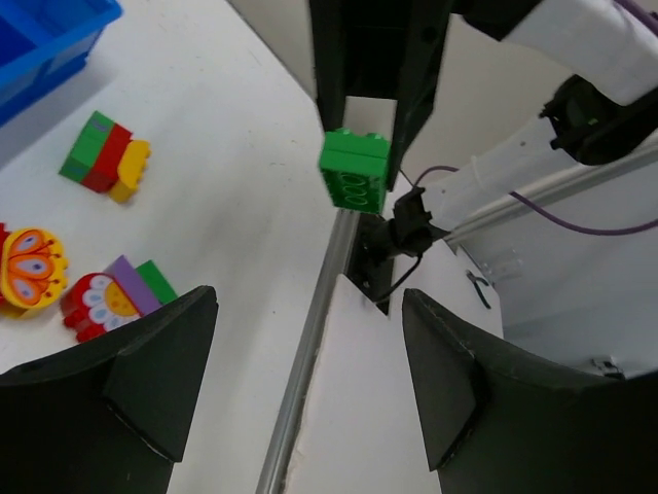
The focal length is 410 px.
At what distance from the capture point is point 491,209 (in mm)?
946

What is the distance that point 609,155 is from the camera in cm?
43.8

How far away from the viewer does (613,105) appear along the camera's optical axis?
402 mm

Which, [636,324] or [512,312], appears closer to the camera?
[512,312]

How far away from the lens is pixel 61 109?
39.0 centimetres

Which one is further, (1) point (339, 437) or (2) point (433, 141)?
(2) point (433, 141)

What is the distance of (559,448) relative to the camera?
0.179 ft

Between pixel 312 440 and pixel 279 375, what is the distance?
0.274 ft

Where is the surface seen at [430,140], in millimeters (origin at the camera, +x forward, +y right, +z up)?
(875, 237, 240)

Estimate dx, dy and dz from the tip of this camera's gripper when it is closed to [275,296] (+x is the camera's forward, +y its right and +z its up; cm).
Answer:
(36.0, -5.3, -4.1)

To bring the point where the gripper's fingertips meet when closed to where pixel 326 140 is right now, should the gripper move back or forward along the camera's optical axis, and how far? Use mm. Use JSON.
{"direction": "forward", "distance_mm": 48}

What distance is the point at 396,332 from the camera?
0.678 meters

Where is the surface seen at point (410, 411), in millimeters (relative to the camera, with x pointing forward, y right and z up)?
(627, 139, -250)

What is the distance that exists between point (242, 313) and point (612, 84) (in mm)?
435

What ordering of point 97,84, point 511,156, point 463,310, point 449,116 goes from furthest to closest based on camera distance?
point 463,310
point 449,116
point 511,156
point 97,84

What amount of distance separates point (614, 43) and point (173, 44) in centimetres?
50.5

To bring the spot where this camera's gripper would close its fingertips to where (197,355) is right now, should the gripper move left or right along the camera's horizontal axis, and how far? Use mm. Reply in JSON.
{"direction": "left", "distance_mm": 35}

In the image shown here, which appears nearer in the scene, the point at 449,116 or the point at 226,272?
the point at 226,272

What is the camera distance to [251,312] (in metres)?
0.472

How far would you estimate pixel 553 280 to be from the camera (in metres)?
1.143

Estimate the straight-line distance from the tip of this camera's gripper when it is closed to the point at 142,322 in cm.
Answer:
6.1

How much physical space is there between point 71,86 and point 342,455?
0.508m

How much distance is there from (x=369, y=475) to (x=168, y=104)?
0.531 meters

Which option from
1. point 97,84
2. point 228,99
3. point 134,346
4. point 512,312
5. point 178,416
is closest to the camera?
point 134,346

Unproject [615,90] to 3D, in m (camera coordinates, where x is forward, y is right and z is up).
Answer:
(0.378, 0.278, 0.152)

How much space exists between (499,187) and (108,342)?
52.2cm

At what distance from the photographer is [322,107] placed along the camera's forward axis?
228 millimetres
